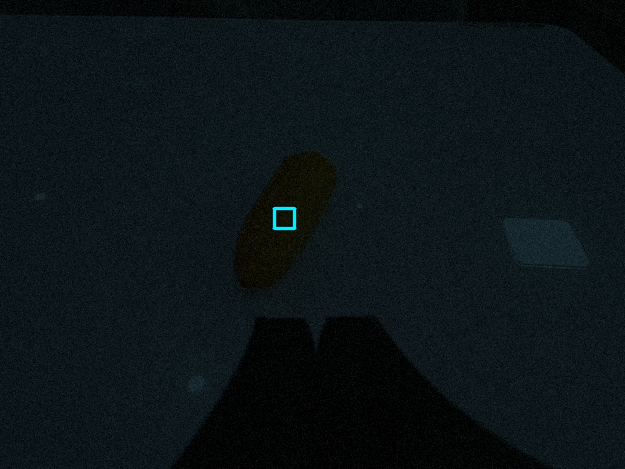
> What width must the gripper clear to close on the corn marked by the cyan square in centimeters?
4.6 centimeters
